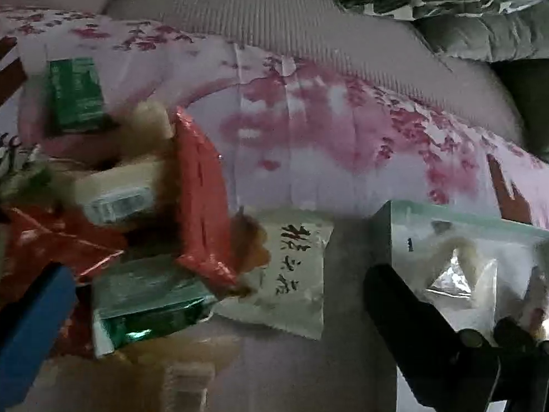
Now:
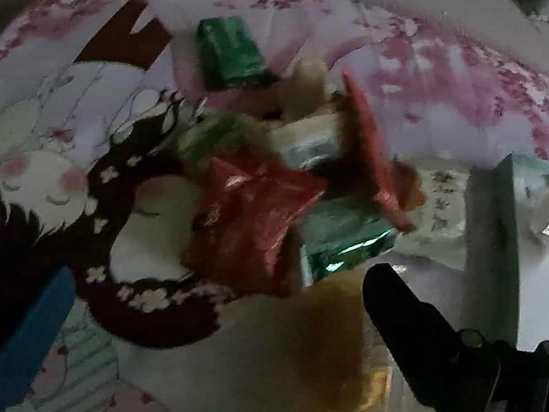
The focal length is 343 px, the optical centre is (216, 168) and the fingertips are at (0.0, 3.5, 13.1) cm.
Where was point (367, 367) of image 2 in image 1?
out of view
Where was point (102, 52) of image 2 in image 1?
out of view
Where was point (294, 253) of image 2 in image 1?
[91, 315]
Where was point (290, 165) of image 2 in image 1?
[92, 219]
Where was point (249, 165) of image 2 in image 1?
[50, 217]
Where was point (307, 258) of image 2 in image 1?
[101, 322]
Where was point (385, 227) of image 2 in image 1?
[200, 293]
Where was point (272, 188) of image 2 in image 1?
[68, 244]
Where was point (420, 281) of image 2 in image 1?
[263, 354]
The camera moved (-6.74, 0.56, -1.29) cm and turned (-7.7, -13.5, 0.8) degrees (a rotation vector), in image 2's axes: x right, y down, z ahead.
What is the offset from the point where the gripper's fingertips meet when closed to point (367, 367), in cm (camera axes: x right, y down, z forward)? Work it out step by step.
In image 1: out of view, so can't triangulate
Depth: about 14.1 cm
Right of the camera: about 7.7 cm
Down from the camera: about 10.1 cm
From the fingertips = (right, down, depth) - fingertips = (7.7, 10.1, 14.1) - (0.0, 3.5, 13.1) = (7.7, 6.6, 1.0) cm
Between the fingers? no
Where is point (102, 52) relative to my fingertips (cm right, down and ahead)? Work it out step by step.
In image 1: out of view, so can't triangulate
Depth: about 30.0 cm
Right of the camera: about -10.9 cm
Down from the camera: about -11.1 cm
From the fingertips = (right, down, depth) - fingertips = (-10.9, -11.1, 30.0) - (0.0, 3.5, 13.1) = (-10.9, -14.6, 16.9) cm
Between the fingers? no
